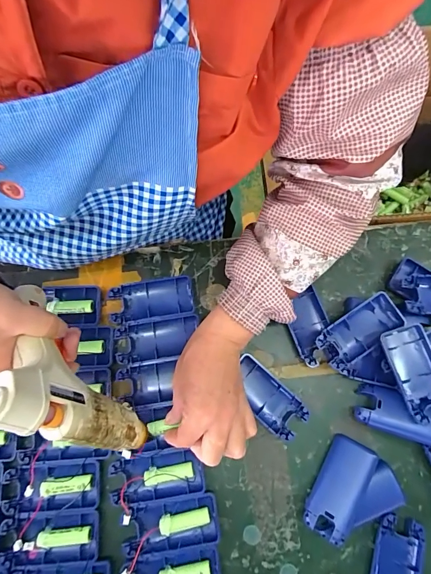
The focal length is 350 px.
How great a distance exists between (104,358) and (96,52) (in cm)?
28.5

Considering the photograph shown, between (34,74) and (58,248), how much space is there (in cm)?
17.4

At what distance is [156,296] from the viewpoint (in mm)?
393

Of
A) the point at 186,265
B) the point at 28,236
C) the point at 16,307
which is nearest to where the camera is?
the point at 16,307

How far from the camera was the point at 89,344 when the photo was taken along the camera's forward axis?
366 mm

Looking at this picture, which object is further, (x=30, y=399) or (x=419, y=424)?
(x=419, y=424)

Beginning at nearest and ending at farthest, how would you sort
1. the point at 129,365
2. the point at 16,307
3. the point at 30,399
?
the point at 30,399
the point at 16,307
the point at 129,365

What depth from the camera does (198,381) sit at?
1.003 ft

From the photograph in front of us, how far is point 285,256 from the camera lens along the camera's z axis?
0.312 m

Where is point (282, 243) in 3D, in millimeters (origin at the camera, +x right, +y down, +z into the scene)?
(60, -39, 312)

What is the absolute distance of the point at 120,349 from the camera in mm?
385

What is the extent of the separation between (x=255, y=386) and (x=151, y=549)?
0.184 meters

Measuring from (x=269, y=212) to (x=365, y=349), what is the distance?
7.04 inches

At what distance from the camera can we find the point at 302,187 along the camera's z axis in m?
0.304

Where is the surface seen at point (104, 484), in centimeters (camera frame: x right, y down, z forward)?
(-11.3, 20.1, 35.2)

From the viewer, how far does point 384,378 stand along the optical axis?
36.8 centimetres

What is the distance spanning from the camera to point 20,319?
25.7 cm

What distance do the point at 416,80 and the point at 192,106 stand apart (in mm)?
161

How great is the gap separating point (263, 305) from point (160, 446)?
0.181m

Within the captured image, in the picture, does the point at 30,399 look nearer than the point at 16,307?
Yes

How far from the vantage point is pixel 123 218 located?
0.969 feet

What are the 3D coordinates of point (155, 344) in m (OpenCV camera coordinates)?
(-0.066, 0.063, 0.384)
